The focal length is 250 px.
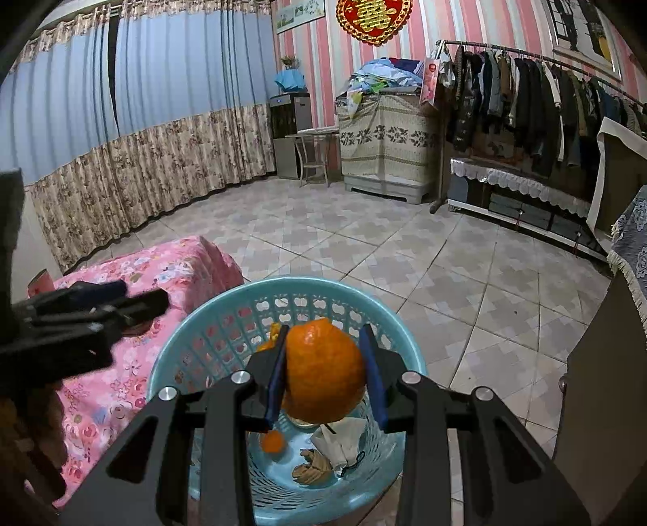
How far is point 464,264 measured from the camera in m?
1.135

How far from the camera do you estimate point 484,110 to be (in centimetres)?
107.2

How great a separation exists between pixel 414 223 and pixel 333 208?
618mm

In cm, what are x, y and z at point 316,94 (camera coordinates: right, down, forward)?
(-9.5, -193.0, 234.3)

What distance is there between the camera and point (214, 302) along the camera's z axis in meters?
0.258

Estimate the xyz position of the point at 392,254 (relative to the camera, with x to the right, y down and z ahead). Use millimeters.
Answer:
(349, -59, 1256)

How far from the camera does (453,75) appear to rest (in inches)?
44.46

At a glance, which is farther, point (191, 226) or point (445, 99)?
point (191, 226)

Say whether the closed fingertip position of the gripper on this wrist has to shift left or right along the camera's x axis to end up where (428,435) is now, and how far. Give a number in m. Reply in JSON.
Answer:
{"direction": "right", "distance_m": 0.026}

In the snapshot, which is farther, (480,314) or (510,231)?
(510,231)

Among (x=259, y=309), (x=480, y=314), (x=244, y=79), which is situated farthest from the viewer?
(x=244, y=79)

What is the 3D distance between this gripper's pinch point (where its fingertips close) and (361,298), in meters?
0.130

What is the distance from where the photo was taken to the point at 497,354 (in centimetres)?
67.6

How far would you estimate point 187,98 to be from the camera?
1844mm

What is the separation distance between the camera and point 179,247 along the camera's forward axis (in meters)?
0.446

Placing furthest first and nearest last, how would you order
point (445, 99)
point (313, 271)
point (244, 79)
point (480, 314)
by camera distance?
point (244, 79) → point (445, 99) → point (313, 271) → point (480, 314)

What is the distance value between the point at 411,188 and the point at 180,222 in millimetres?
1987

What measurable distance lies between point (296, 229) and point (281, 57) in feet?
8.007

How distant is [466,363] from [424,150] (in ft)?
5.007

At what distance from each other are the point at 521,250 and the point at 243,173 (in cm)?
283.7

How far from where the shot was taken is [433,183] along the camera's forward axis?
1.853 m

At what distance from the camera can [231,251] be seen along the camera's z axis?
142.1 centimetres

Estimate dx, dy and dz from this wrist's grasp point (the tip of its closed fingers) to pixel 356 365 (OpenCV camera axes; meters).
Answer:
(0.012, 0.005, -0.031)

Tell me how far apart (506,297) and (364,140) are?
155.7 cm

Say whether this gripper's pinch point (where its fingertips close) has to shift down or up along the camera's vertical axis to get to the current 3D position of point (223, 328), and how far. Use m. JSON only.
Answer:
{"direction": "down", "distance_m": 0.037}

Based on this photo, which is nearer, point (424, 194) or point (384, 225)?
point (384, 225)

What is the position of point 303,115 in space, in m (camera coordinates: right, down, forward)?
(-0.239, -1.685, 2.426)
